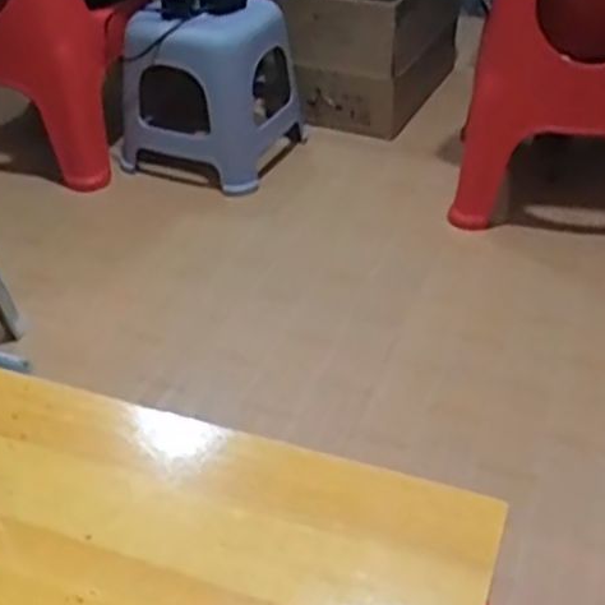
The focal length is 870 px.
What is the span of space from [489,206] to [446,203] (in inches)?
3.03

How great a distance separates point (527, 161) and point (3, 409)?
1.307 meters

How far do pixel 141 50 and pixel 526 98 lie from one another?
704mm

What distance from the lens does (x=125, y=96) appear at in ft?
5.528

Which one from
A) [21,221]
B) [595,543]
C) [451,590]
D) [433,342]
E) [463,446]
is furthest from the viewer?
[21,221]

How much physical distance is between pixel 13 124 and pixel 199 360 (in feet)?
2.261

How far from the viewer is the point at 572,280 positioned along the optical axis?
1.412 meters

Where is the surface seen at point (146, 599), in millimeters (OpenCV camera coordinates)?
(-72, 138, 401)

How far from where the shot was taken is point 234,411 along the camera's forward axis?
1.221 meters

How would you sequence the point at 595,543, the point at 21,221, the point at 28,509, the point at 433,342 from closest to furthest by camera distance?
the point at 28,509
the point at 595,543
the point at 433,342
the point at 21,221

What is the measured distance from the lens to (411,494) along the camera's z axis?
0.440m

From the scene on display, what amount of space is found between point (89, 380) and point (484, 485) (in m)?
0.580

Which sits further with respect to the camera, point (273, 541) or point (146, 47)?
point (146, 47)

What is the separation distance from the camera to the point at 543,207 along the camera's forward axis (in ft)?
5.310

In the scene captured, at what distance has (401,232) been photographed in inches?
59.33

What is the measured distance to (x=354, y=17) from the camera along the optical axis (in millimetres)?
1709

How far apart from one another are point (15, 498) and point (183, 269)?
1023 mm

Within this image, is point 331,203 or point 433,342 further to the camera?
point 331,203

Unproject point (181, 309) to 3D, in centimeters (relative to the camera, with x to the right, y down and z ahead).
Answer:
(-19.1, 1.1, 137.3)

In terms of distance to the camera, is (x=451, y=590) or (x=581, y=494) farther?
(x=581, y=494)

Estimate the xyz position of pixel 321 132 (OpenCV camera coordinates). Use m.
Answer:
(0.039, -0.359, 1.827)

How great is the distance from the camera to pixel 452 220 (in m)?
1.553

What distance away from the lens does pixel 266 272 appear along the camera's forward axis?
1460mm
